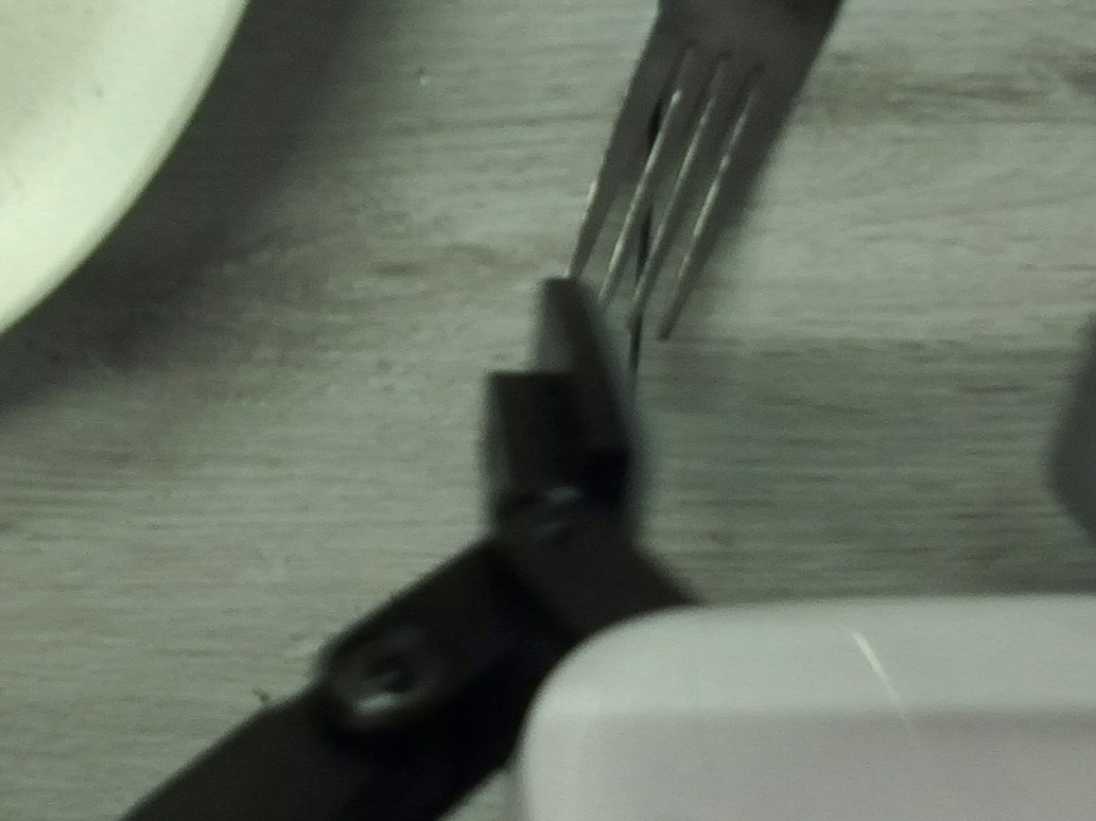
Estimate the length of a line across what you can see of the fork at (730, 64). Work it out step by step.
Real span ≈ 2.5 cm
Edges: (654, 28), (797, 95)
Apparent span = √((797 - 654)² + (95 - 28)²) = 158 px
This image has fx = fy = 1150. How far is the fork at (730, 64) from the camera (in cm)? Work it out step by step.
Distance = focal length × real span / apparent span = 1150 × 2.5 / 158 = 18.2 cm
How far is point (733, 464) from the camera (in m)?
0.209
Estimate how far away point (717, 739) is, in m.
0.072
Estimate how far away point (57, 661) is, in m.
0.238
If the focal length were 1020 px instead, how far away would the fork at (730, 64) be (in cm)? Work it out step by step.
Distance = focal length × real span / apparent span = 1020 × 2.5 / 158 = 16.1 cm
